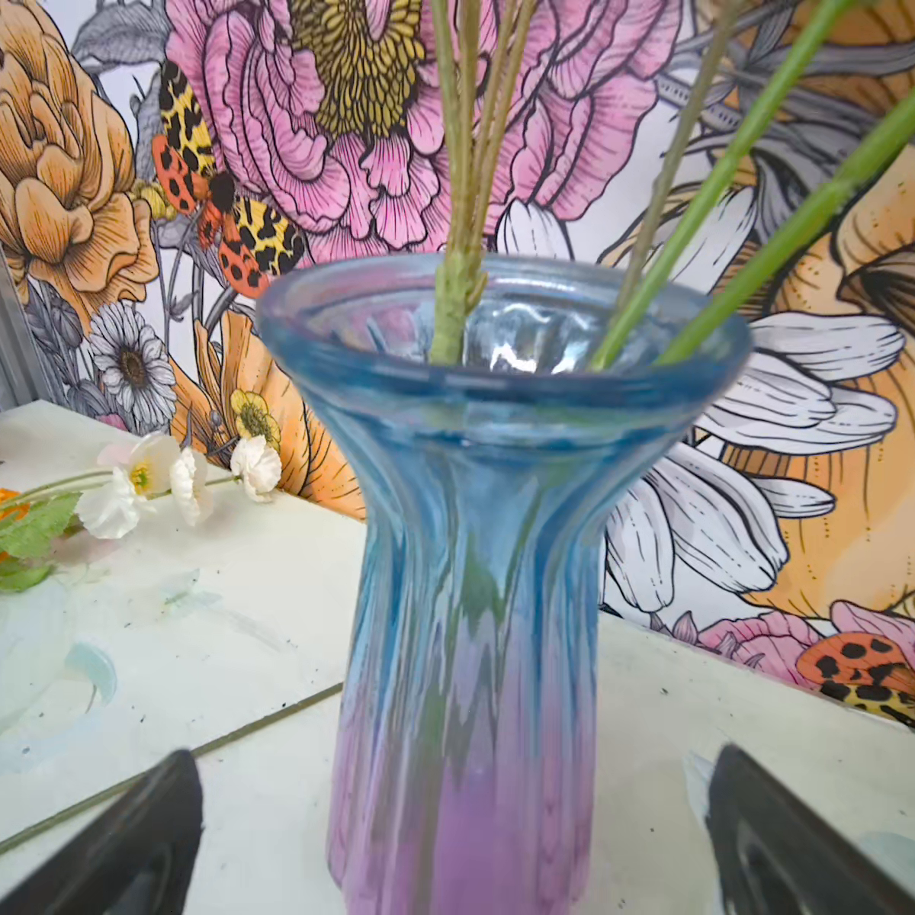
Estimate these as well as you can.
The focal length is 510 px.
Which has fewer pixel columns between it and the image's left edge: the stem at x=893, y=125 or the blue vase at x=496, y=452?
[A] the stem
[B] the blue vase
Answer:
[B]
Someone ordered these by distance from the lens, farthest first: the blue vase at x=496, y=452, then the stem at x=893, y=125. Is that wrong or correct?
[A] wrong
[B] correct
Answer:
[A]
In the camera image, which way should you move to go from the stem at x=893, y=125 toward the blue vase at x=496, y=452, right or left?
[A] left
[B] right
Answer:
[A]
